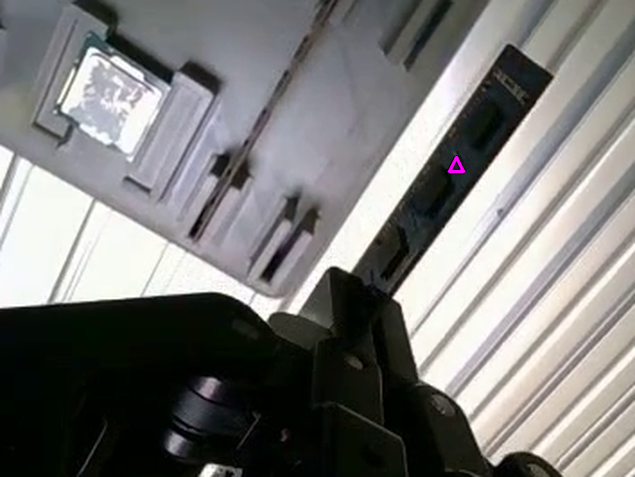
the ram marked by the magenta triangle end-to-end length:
54 mm
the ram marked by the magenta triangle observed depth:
138 mm
